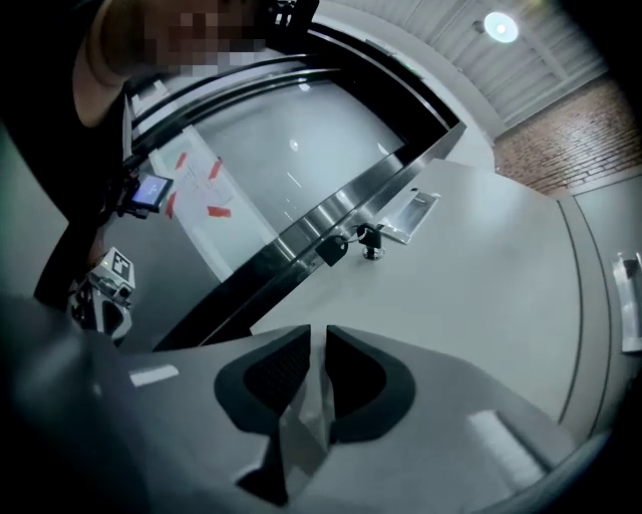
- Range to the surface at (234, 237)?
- I'd say 44.0 cm.
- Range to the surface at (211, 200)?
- I'd say 43.3 cm.
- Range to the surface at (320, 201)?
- I'd say 53.0 cm.
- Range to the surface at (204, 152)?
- I'd say 44.0 cm.
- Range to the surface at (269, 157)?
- I'd say 50.2 cm.
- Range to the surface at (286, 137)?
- I'd say 53.0 cm.
